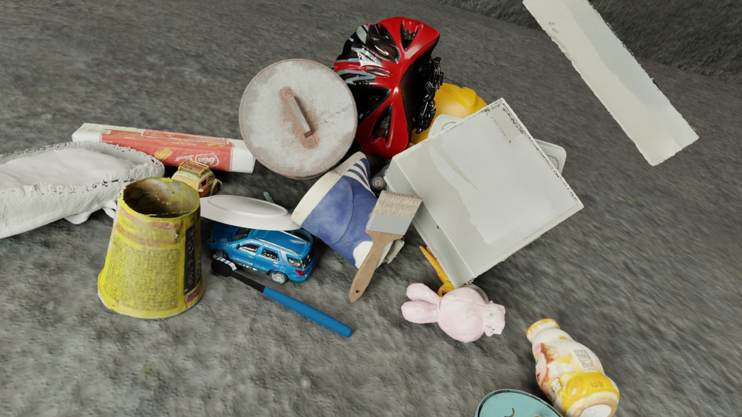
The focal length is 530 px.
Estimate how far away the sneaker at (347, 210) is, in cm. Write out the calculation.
Edge pixels: (316, 181), (402, 246)
Actual size across the line of sight ~ 13.6 cm
Apparent size = sqrt((402 - 316)**2 + (246 - 181)**2) = 108 px
Distance = focal length * actual size / apparent size = 530 * 13.6 / 108 = 66.7 cm
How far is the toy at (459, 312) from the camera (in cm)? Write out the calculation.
Edge pixels: (406, 291), (503, 329)
Actual size across the line of sight ~ 11.3 cm
Apparent size = sqrt((503 - 406)**2 + (329 - 291)**2) = 104 px
Distance = focal length * actual size / apparent size = 530 * 11.3 / 104 = 57.6 cm
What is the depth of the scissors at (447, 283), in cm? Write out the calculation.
Edge pixels: (419, 246), (489, 300)
Actual size across the line of sight ~ 11.0 cm
Apparent size = sqrt((489 - 419)**2 + (300 - 246)**2) = 88 px
Distance = focal length * actual size / apparent size = 530 * 11.0 / 88 = 66.2 cm
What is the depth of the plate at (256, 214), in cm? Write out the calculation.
Edge pixels: (200, 210), (300, 226)
Actual size across the line of sight ~ 11.6 cm
Apparent size = sqrt((300 - 200)**2 + (226 - 210)**2) = 101 px
Distance = focal length * actual size / apparent size = 530 * 11.6 / 101 = 60.9 cm
